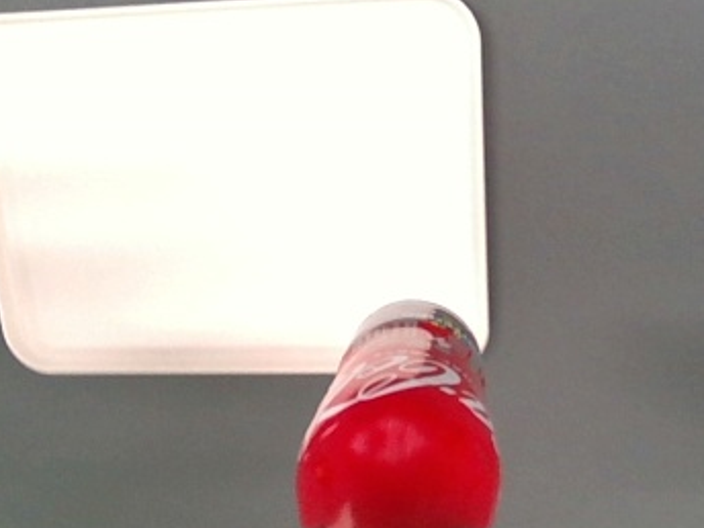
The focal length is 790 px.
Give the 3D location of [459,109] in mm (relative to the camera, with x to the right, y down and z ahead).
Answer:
(74, -105, 541)

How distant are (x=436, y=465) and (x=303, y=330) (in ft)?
1.382

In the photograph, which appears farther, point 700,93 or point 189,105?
point 189,105

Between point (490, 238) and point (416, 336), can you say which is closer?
point (416, 336)

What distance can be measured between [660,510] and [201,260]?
15.74 inches

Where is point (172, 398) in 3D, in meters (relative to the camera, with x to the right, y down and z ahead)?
(-0.141, 0.107, 0.634)

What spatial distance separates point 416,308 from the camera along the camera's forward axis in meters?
0.302

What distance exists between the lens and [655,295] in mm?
548

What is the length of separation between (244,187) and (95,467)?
272mm

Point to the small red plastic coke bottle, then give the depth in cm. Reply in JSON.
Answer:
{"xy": [398, 451], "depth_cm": 18.2}

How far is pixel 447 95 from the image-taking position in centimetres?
54.1

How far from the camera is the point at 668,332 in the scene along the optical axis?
55.2 cm

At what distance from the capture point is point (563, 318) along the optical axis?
0.564m

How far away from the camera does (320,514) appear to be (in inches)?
7.02

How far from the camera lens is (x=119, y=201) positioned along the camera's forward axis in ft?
1.975

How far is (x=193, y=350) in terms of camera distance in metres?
0.619

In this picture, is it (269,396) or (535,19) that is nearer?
(535,19)

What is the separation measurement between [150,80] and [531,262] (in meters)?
0.299
